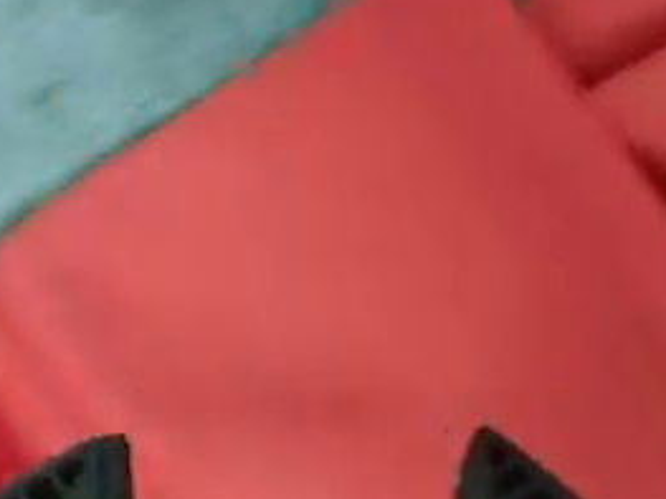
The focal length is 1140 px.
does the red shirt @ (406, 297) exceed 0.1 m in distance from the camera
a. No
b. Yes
b. Yes
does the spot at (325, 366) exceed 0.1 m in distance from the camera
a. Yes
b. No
a. Yes
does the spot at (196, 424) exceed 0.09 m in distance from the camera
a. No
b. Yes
b. Yes
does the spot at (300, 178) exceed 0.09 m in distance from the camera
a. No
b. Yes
b. Yes
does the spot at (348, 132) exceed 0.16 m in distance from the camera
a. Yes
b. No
a. Yes
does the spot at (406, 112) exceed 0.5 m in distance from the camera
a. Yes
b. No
b. No
